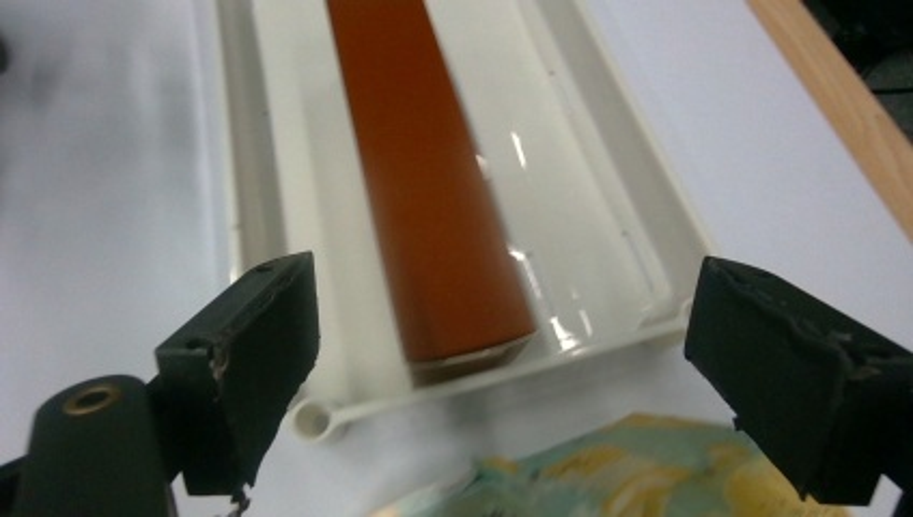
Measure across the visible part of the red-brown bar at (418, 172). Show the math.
Physical size ≈ 4.5 cm
Endpoints: (367, 186), (475, 157)
Size in the image = √((475 - 367)² + (186 - 157)²) = 112 px
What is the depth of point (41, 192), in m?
0.230
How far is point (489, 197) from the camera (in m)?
0.185
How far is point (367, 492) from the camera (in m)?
0.193
